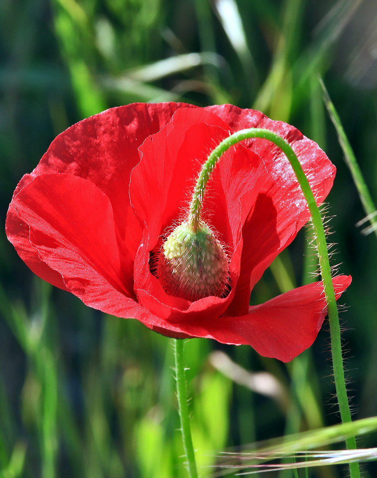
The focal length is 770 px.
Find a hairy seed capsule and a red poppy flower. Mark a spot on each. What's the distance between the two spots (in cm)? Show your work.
Hairy seed capsule: pixel (192, 264), depth: about 16.5 cm
Red poppy flower: pixel (149, 196), depth: about 16.9 cm
Gap across the image: about 1.8 cm
Depth gap = 16.9 - 16.5 = 0.4 cm
Distance = sqrt(gap across the image^2 + depth gap^2) = sqrt(1.8^2 + 0.4^2) = 1.8 cm
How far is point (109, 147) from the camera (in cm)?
17.5
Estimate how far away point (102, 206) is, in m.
0.166
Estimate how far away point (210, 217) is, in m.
0.189
